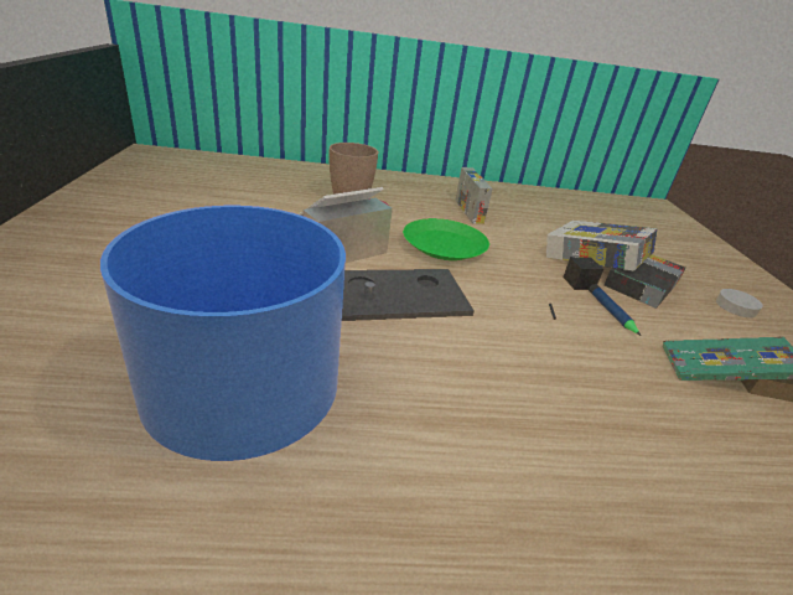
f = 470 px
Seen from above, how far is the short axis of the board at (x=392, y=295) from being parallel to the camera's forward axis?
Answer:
Approximately 13 degrees
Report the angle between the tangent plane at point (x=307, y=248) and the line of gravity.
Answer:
Approximately 0 degrees
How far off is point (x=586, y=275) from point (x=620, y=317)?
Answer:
Approximately 8.0 cm
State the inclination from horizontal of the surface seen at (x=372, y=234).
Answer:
Approximately 90 degrees
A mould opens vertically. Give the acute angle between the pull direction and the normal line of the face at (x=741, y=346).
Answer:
Approximately 17 degrees
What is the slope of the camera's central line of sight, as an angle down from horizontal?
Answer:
Approximately 33 degrees
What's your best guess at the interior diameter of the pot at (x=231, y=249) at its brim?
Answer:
Approximately 16.3 cm
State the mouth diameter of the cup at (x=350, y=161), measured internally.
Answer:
Approximately 7.5 cm
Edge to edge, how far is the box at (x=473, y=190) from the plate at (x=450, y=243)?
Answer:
Approximately 4.8 cm
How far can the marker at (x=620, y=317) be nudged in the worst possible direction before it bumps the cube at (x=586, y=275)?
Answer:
Approximately 0.6 cm
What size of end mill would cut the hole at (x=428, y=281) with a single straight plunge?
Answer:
Approximately 2.8 cm
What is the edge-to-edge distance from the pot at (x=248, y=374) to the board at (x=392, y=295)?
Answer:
Approximately 2.9 cm
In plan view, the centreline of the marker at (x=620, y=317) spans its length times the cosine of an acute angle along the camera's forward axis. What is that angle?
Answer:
Approximately 16 degrees
